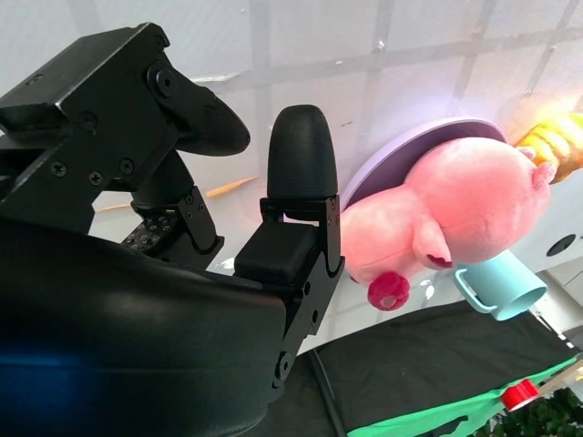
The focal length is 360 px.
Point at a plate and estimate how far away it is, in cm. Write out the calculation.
Pixel: (392, 149)
Edges: (349, 182), (487, 122)
Size in pixels = √((487 − 349)² + (182 − 122)²) = 150 px
Actual size ≈ 13.2 cm
Distance = focal length × actual size ÷ size in pixels = 360 × 13.2 ÷ 150 = 31.7 cm
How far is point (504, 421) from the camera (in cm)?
346.4
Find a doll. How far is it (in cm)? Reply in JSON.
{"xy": [456, 214], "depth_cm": 28.6}
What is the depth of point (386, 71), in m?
0.265
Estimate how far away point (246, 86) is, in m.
0.233
